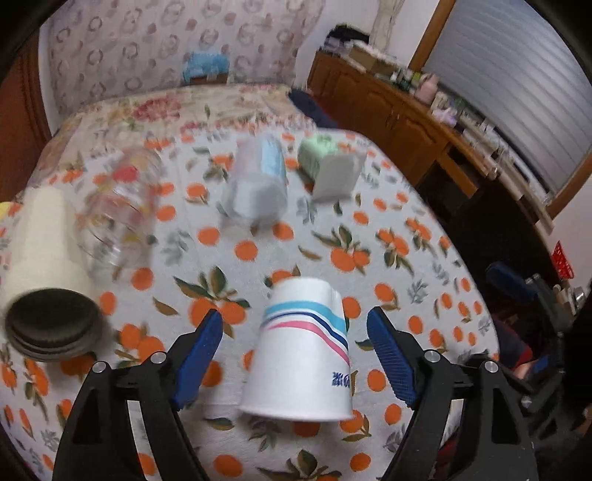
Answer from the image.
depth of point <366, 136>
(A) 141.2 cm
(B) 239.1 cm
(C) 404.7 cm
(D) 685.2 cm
(A)
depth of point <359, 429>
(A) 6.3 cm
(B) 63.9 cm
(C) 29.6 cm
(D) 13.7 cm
(D)
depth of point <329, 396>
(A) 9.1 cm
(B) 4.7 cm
(A)
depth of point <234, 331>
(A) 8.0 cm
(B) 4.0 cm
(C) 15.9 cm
(C)
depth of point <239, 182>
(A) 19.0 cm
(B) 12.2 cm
(A)
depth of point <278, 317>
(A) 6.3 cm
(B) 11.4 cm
(B)
